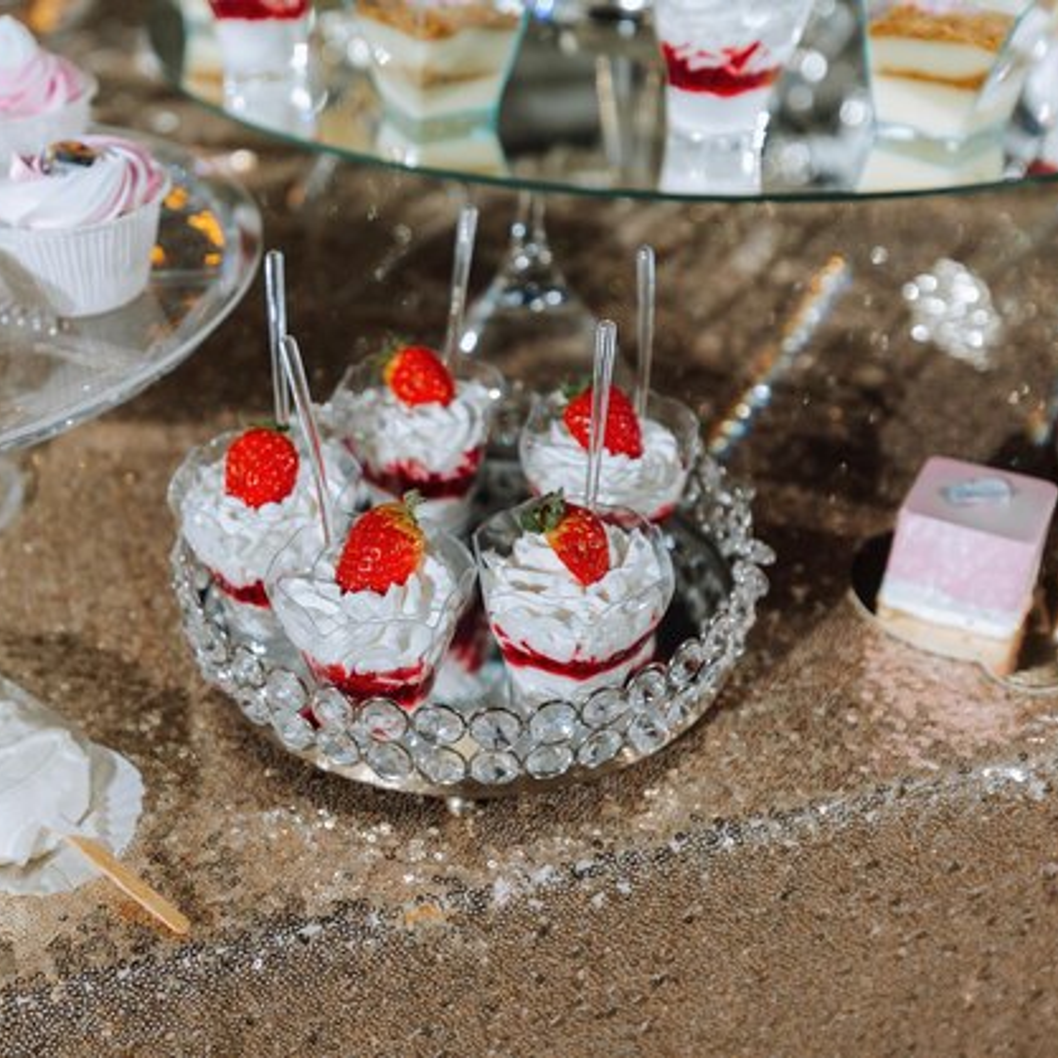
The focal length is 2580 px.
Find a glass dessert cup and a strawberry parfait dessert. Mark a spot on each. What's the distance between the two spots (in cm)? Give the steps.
Glass dessert cup: pixel (254, 529), depth ≈ 74.8 cm
Strawberry parfait dessert: pixel (572, 594), depth ≈ 71.1 cm
Difference across the image ≈ 9.1 cm
Depth difference = 74.8 − 71.1 = 3.7 cm
Distance = √(difference across the image² + depth difference²) = √(9.1² + 3.7²) = 9.8 cm
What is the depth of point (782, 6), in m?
0.801
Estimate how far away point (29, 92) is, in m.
0.872
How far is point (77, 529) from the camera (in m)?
0.868
